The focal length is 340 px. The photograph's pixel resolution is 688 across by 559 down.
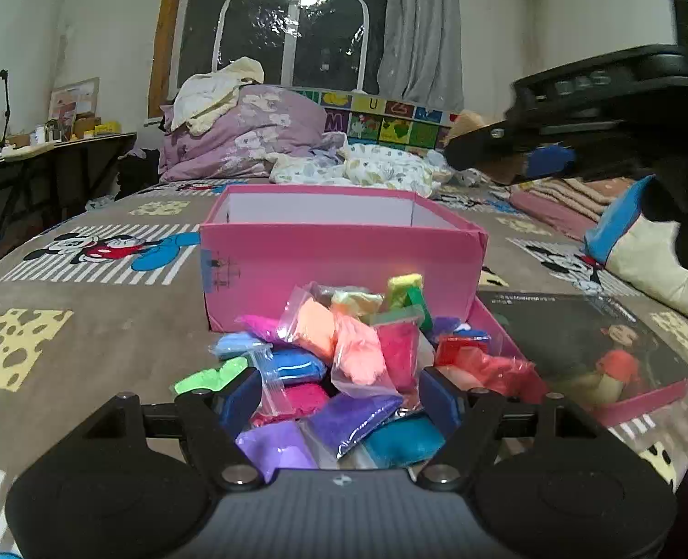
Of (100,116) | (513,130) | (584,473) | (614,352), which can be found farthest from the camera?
(100,116)

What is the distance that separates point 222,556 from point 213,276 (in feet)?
0.900

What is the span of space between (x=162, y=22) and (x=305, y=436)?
213.4cm

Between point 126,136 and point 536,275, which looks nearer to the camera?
point 536,275

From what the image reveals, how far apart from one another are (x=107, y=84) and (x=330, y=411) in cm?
217.5

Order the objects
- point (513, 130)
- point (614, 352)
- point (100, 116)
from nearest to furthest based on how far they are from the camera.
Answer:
1. point (513, 130)
2. point (614, 352)
3. point (100, 116)

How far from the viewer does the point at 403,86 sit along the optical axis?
163.1 centimetres

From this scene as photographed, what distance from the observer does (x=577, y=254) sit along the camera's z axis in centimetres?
72.9

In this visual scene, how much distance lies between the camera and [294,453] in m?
0.185

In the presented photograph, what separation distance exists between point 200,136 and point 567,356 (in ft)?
4.318

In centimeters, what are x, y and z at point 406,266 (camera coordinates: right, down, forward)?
(5.9, -1.3, 32.2)

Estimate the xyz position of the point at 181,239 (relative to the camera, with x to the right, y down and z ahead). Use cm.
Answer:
(-27.7, -7.0, 54.0)

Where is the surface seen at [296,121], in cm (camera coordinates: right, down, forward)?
(-19.6, -66.2, 132.1)

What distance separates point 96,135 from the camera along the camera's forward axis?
1392mm

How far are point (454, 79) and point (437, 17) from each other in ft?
1.293

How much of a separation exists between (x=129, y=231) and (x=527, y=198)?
129.3 cm

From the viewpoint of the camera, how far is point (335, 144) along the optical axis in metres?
1.373

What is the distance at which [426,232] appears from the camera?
31.3cm

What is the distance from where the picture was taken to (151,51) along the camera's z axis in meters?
1.378

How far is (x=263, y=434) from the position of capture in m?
0.195

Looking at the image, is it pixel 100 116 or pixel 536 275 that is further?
pixel 100 116

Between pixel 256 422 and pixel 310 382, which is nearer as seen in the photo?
pixel 256 422

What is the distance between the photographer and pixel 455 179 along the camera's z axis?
5.096 ft
